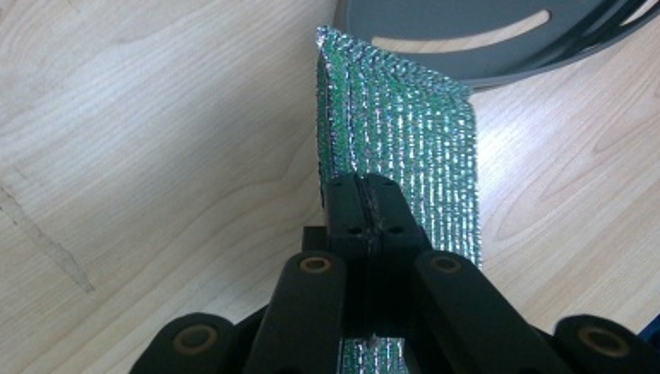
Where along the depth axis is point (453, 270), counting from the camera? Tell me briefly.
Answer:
The estimated depth of point (453, 270) from the camera is 7.3 centimeters.
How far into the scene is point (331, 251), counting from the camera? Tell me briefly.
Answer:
Point (331, 251) lies at roughly 8.2 centimeters from the camera.
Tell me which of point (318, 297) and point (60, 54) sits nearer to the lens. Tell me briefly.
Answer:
Depth-wise, of point (318, 297) and point (60, 54), the nearer is point (318, 297).
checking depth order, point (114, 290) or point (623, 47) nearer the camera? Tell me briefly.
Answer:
Comparing point (114, 290) with point (623, 47), the nearer to the camera is point (114, 290).
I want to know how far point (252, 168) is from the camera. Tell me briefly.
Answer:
Seen from the camera, point (252, 168) lies at a depth of 20.9 centimeters.
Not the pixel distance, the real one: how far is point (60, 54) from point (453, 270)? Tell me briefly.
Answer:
Going straight from point (60, 54) to point (453, 270) covers 21.9 centimeters.
